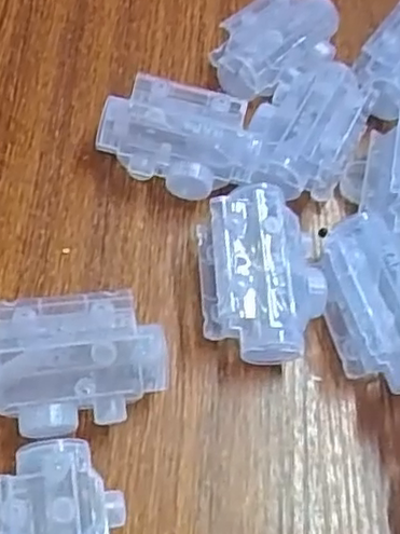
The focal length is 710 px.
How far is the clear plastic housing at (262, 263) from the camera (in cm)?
27.8
